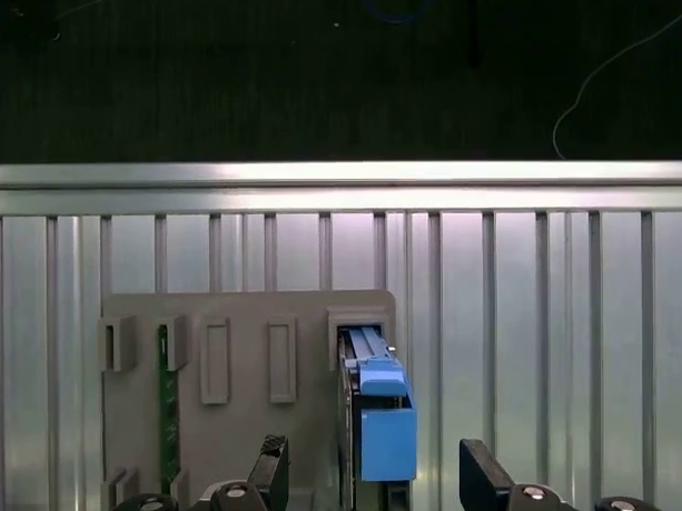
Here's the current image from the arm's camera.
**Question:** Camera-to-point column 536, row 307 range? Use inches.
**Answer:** Around 12.6 inches.

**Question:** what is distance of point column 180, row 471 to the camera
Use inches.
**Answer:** Depth: 12.0 inches.

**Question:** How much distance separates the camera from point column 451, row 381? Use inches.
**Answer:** Point column 451, row 381 sits about 12.6 inches away.

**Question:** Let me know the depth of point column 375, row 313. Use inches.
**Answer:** The depth is 12.0 inches.

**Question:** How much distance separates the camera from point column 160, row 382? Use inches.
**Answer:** Point column 160, row 382 sits about 11.2 inches away.

